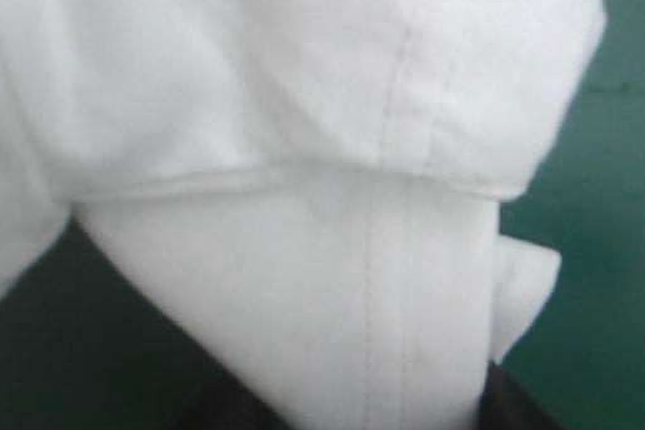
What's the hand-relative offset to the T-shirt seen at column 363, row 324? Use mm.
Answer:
Travel 1 mm to the left, 26 mm up and 16 mm back.
